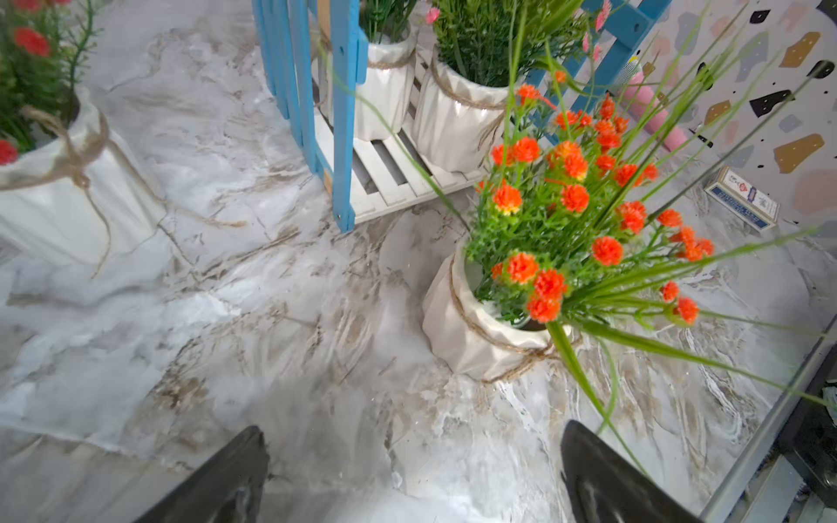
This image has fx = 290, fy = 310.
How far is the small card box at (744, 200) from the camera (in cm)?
42.6
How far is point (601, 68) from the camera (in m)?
0.289
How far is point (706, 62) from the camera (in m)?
0.502
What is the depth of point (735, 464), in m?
0.246
